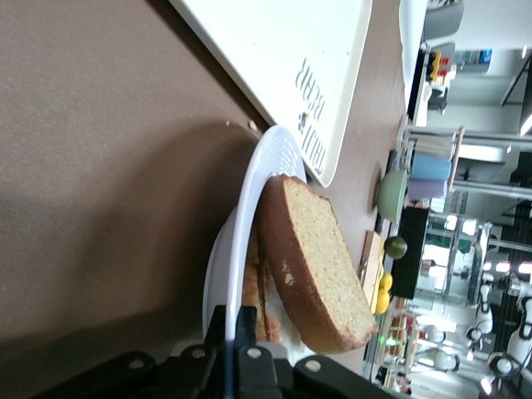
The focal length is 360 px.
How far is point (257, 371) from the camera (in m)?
0.107
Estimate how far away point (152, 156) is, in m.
0.163
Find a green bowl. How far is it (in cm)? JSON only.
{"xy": [393, 184], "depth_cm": 83.4}
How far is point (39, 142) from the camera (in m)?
0.115
